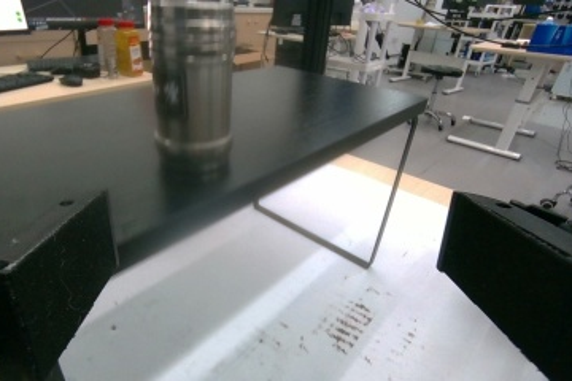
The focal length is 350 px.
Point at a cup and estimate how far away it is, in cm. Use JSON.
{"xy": [193, 78], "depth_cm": 15.9}
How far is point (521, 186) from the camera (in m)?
2.107
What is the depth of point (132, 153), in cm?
20.4
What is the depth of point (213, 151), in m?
0.182
